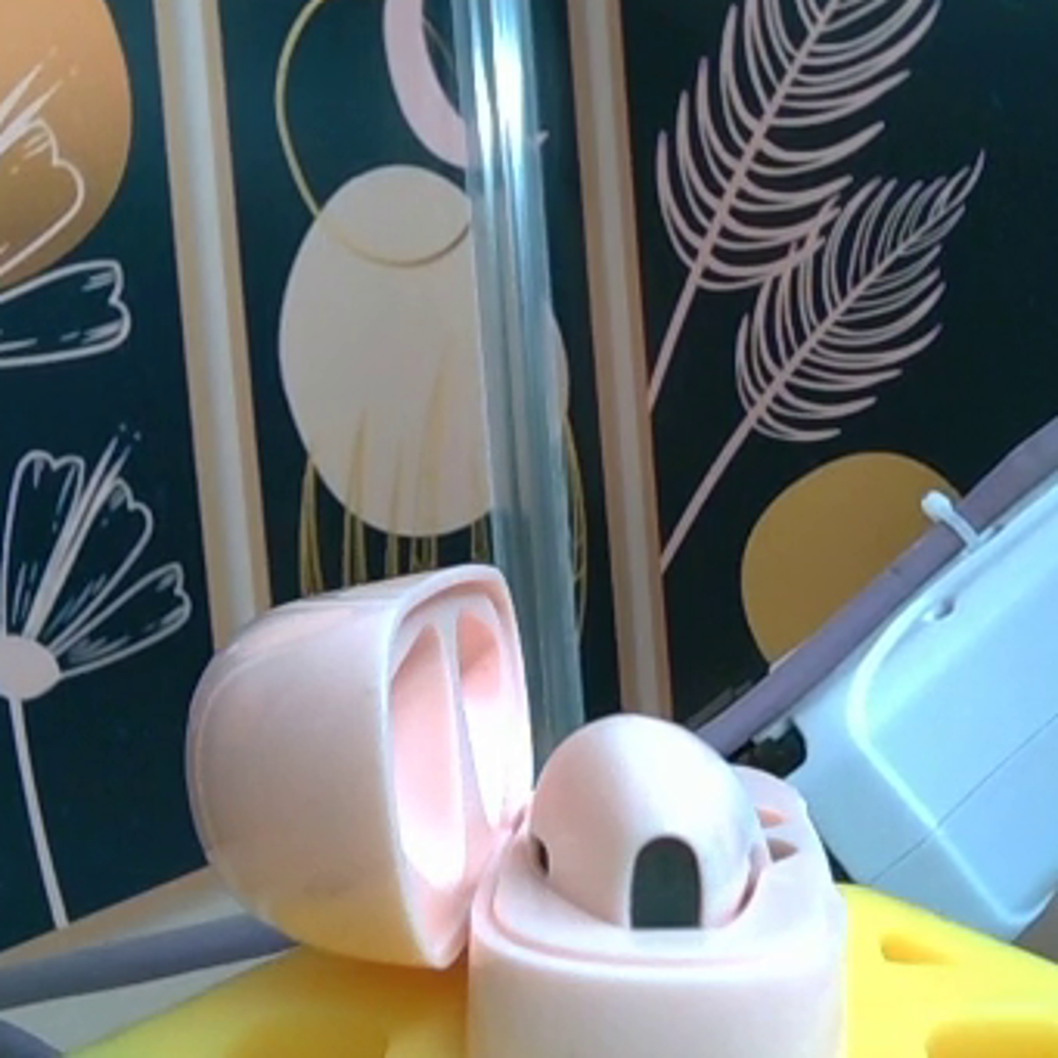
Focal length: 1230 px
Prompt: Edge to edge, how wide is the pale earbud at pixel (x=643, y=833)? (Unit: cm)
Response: Approximately 1.3cm.

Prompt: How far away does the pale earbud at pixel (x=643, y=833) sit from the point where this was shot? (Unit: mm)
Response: I'd say 62mm.

